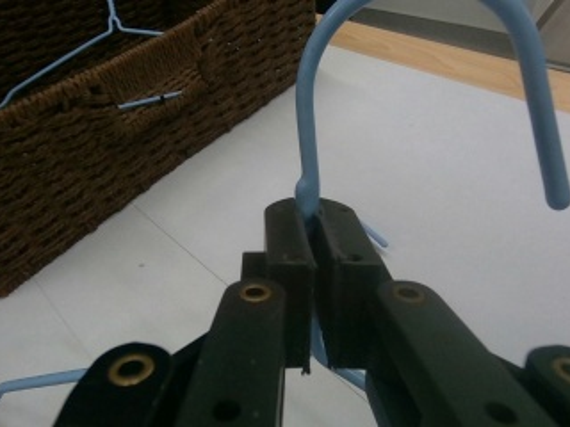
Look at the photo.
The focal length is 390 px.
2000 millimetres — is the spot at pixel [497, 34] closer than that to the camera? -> Yes
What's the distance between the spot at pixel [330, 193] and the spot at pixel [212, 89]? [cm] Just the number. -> 13.9
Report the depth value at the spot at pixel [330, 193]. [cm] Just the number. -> 30.6
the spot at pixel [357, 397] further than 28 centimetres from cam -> No
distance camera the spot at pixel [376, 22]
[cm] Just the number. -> 179.9
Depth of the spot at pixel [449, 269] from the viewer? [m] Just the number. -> 0.252
